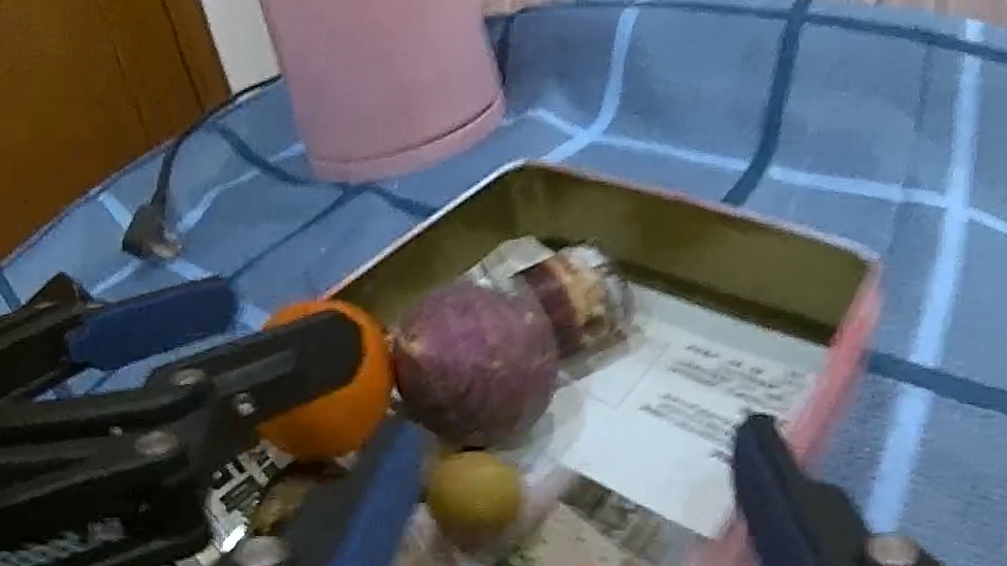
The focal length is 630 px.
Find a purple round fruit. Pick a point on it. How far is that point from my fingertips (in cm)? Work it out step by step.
Where the fingertips would meet: at (576, 443), depth ≈ 12.9 cm
Purple round fruit: at (473, 355), depth ≈ 17.0 cm
Ahead = object depth - fingertip depth = 17.0 - 12.9 = 4.1 cm
Right of the fingertips ≈ -2.8 cm
Down from the fingertips ≈ -1.3 cm
Distance = √(ahead² + right² + down²) = √(4.1² + (-2.8)² + (-1.3)²) = 5.1 cm
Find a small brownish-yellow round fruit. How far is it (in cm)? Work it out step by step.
Position in the image: (473, 496)
Edge pixels: (442, 457), (503, 529)
Span in the image = √((503 - 442)² + (529 - 457)²) = 94 px
True span ≈ 2.5 cm
Distance from the camera = focal length × true span / span in the image = 630 × 2.5 / 94 = 16.8 cm
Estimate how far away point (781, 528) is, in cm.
8.7
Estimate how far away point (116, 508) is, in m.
0.07
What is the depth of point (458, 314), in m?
0.18
